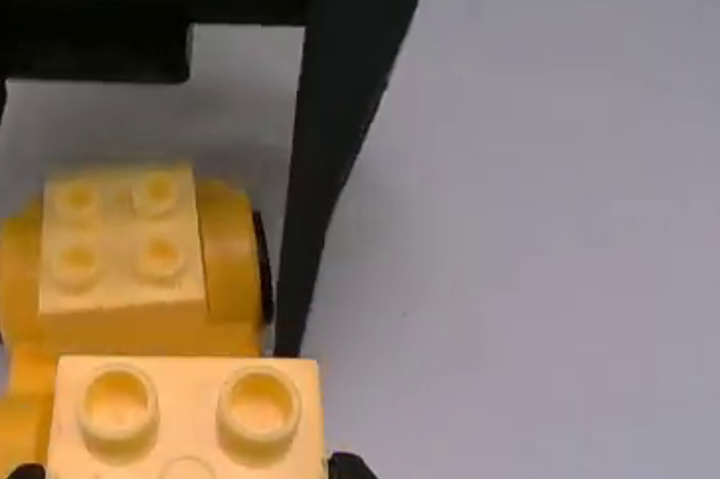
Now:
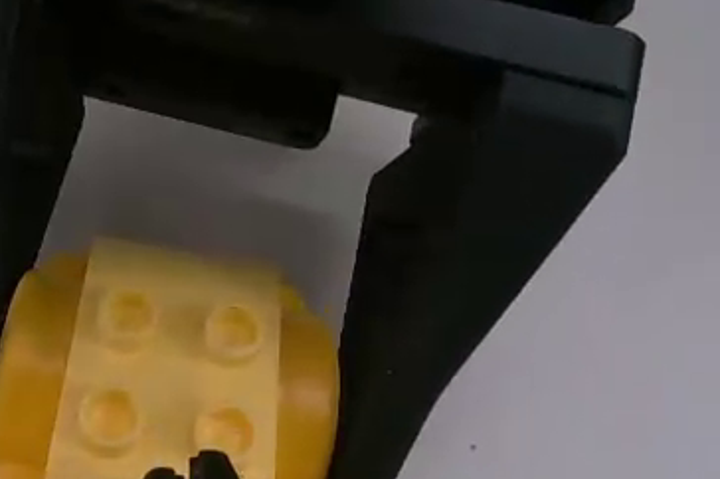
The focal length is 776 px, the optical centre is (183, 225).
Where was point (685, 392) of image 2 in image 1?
[587, 273]
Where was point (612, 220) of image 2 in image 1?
[508, 146]
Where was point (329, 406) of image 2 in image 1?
moved
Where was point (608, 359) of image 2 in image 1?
[513, 259]
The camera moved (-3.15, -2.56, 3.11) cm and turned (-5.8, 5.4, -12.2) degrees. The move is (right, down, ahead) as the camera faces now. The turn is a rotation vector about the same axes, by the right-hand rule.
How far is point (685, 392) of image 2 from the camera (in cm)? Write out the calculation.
Same point in image 1: (587, 273)
Lens distortion: small
With the camera's turn undone = (587, 273) rotated by (5.8, -5.4, 12.2) degrees = (487, 267)
Shift in x = 487 - 685 = -198 px
Pixels from centre = 487 - 183 = 304 px
Depth = (focal length · move right - pixels from centre · move ahead) / shift = (776 · (-3.15) - 304 · 3.11) / (-198) = (-2444.4 - 945.44) / (-198) = -3389.84 / (-198) = 17.1 cm
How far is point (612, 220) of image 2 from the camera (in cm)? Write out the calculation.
Same point in image 1: (508, 146)
Lens distortion: small
With the camera's turn undone = (508, 146) rotated by (5.8, -5.4, 12.2) degrees = (446, 132)
Shift in x = 446 - 612 = -166 px
Pixels from centre = 446 - 183 = 263 px
Depth = (focal length · move right - pixels from centre · move ahead) / shift = (776 · (-3.15) - 263 · 3.11) / (-166) = (-2444.4 - 817.93) / (-166) = -3262.33 / (-166) = 19.7 cm
